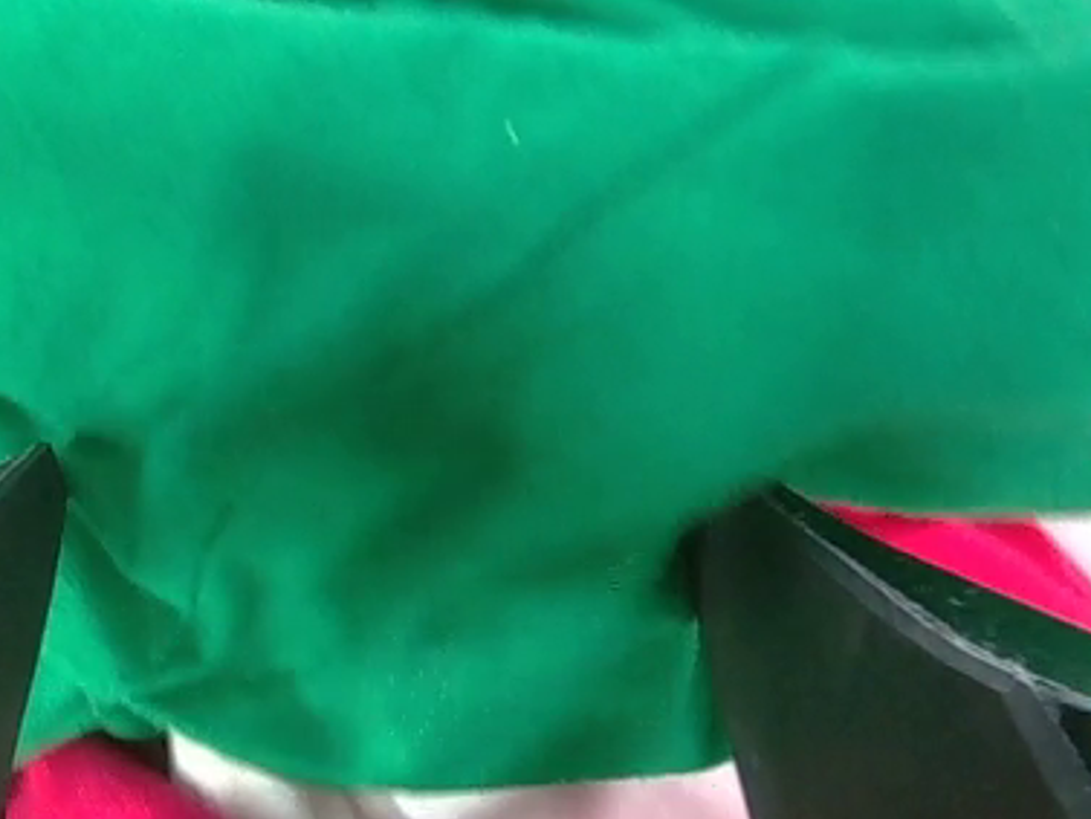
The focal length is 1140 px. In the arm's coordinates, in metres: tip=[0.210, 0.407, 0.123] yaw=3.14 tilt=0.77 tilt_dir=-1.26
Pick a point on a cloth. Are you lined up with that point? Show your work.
Cloth: pixel (418, 241)
Going straight down, the gripper lands at: (367, 482)
Error right in the image ≈ 0.013 m
Error up in the image ≈ 0.033 m
Image right, in the arm's axes = (cos(yaw), sin(yaw)) = (cos(3.14), sin(3.14)) = (-1.000, 0.002)
Image up, in the arm's axes = (-sin(yaw), cos(yaw)) = (-0.002, -1.000)
Move = error right × image right + error up × image up = 0.013 × (-1.000, 0.002) + 0.033 × (-0.002, -1.000) = (-0.013, -0.033) m
Goal = tip + move = (0.210, 0.407) + (-0.013, -0.033) = (0.197, 0.374) m
Distance to move = √((-0.013)² + (-0.033)²) = 0.035 m
Lined up (within 0.02 m)? 0.035 ≥ 0.02, so no
